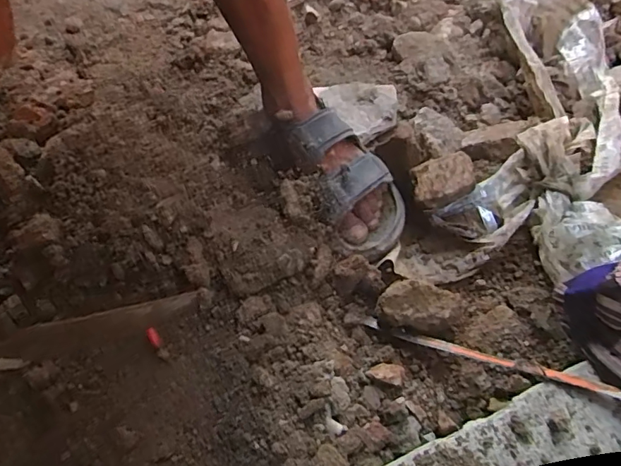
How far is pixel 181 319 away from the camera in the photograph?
495 millimetres

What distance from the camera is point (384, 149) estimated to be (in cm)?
58.3

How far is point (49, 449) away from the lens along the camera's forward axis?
42.9cm

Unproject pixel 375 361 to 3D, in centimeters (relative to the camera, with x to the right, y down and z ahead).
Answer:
(6.1, 12.1, 47.3)

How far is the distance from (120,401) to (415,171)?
0.373 m

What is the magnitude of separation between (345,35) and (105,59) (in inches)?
14.60

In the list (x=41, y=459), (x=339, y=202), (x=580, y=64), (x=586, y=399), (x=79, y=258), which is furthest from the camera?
(x=580, y=64)

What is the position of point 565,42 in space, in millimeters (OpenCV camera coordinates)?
(387, -289, 757)

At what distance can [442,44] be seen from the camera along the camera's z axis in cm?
73.0

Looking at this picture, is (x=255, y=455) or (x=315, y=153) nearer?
(x=255, y=455)

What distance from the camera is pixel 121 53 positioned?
2.562ft

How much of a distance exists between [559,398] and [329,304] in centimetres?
21.9

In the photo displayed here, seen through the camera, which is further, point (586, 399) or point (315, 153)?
point (315, 153)

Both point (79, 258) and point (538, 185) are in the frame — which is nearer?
point (79, 258)

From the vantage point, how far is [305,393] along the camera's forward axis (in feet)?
1.380

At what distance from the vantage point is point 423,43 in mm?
741

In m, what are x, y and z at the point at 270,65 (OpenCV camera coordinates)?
(-0.042, -0.175, 0.527)

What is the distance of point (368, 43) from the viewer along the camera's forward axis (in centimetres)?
77.6

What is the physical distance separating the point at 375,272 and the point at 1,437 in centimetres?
36.7

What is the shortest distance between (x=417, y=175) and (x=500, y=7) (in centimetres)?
37.0

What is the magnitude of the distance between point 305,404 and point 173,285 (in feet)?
0.571

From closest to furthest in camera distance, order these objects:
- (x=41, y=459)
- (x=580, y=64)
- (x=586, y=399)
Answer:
(x=586, y=399) < (x=41, y=459) < (x=580, y=64)

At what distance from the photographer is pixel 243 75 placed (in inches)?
28.51
